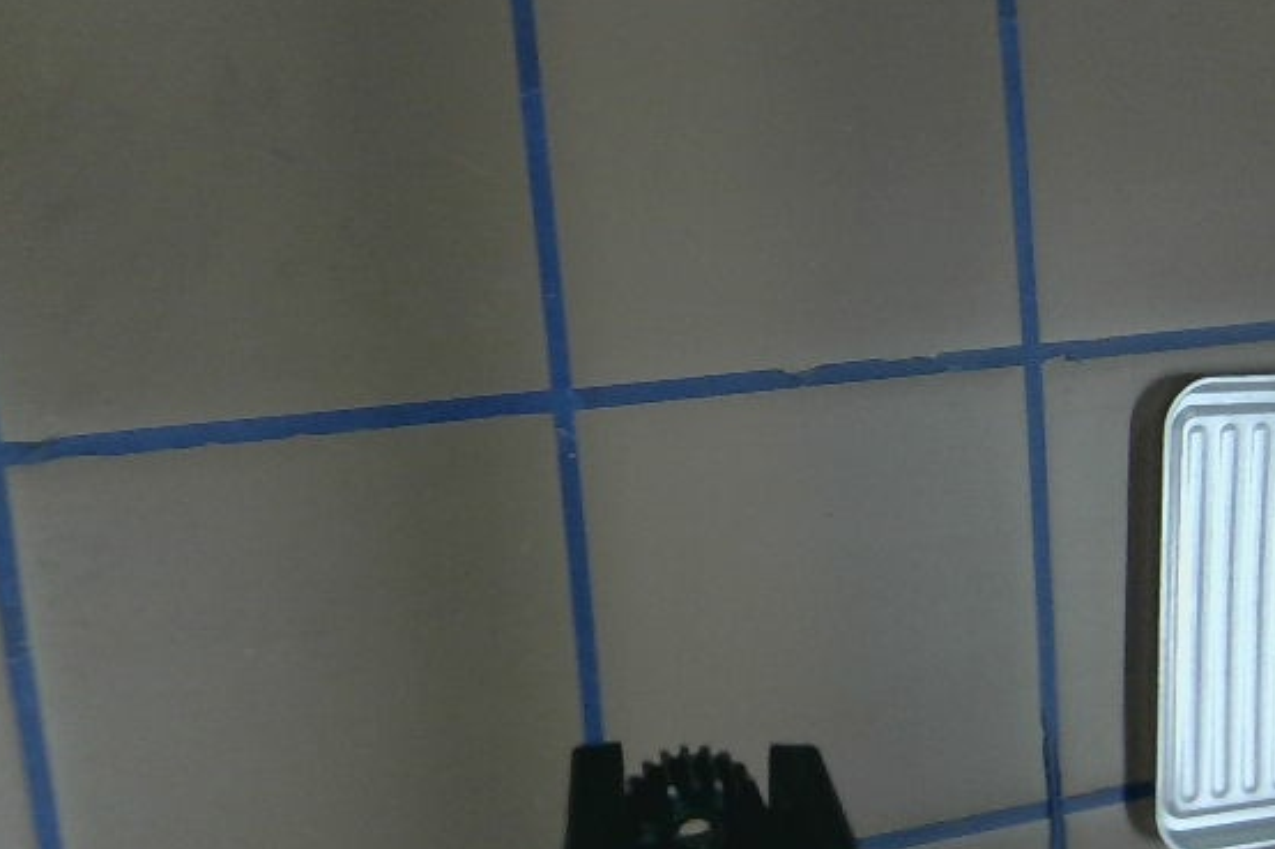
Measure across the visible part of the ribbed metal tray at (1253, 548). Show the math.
True size ≈ 25.8 cm
Edge pixels: (1251, 378), (1251, 847)
Size in pixels = 847 - 378 = 469 px
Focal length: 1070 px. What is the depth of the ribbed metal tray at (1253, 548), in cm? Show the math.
Depth = focal length × true size / size in pixels = 1070 × 25.8 / 469 = 58.9 cm
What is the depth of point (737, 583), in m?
0.515
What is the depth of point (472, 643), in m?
0.490
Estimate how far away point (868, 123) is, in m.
0.502
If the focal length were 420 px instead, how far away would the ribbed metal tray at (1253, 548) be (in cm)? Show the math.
Depth = focal length × true size / size in pixels = 420 × 25.8 / 469 = 23.1 cm
